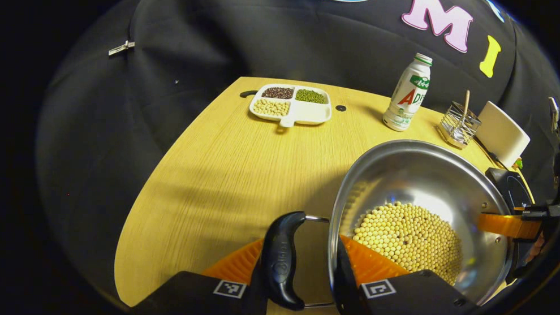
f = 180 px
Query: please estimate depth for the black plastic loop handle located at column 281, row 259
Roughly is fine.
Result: 4 inches.
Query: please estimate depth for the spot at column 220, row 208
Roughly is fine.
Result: 7 inches.
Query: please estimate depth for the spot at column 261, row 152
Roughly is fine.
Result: 10 inches.
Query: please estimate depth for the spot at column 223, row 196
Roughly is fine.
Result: 8 inches.
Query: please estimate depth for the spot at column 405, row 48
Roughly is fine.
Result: 16 inches.
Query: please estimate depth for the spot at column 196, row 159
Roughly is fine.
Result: 10 inches.
